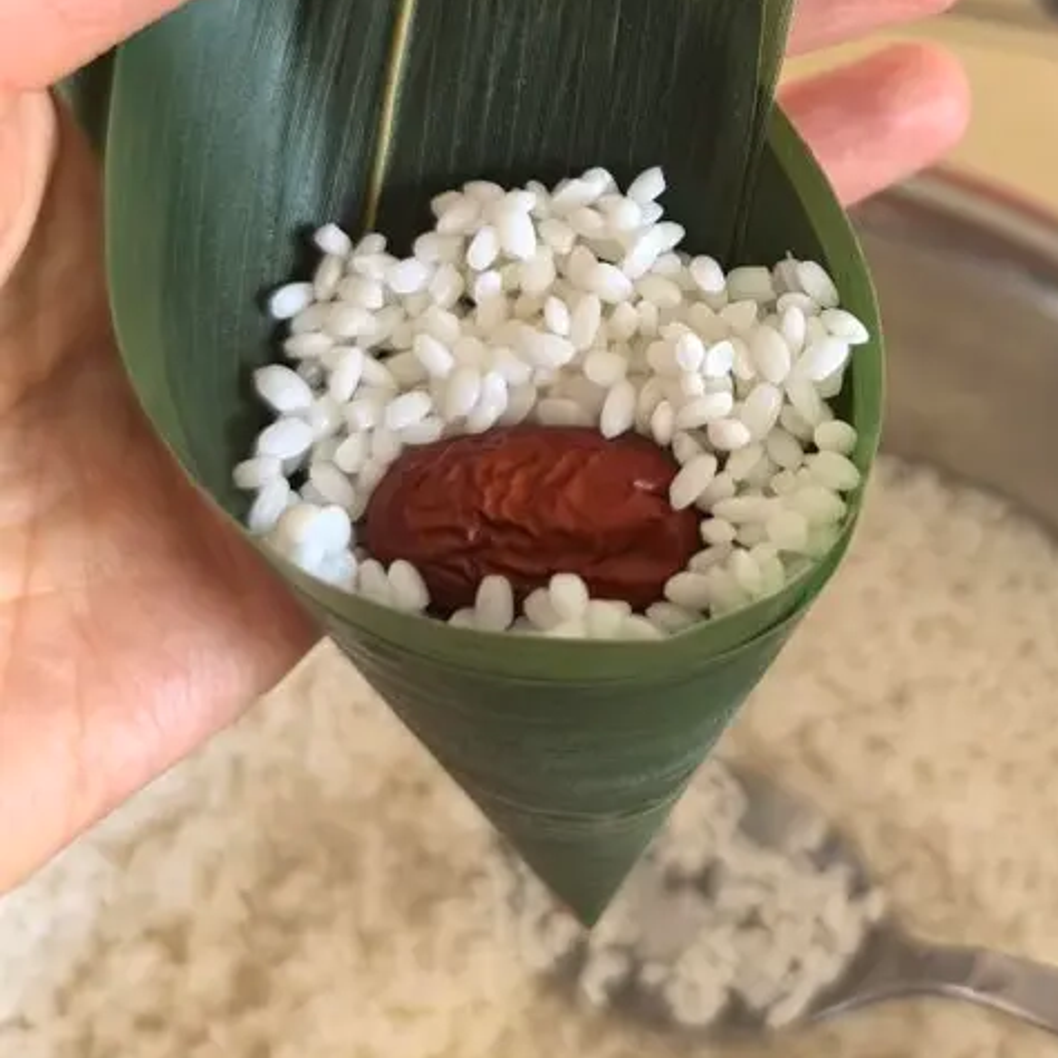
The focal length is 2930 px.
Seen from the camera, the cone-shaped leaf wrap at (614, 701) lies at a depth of 26.8 cm.
